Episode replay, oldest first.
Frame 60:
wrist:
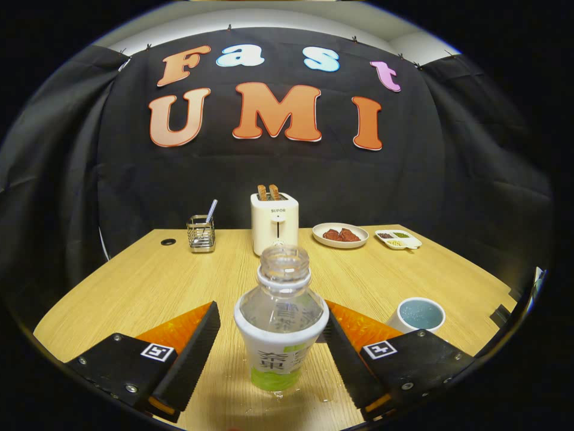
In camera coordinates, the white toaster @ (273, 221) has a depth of 46.2 cm.
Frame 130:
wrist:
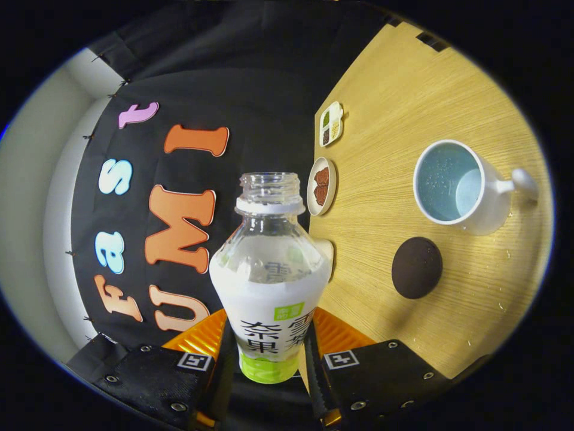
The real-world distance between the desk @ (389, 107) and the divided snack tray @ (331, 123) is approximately 30.5 cm.
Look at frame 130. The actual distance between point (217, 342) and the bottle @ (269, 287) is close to 5.6 cm.
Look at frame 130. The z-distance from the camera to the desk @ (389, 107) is 32.5 cm.
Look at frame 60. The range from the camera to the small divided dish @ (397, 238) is 60.6 cm.
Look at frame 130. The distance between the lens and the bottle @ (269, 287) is 7.5 cm.
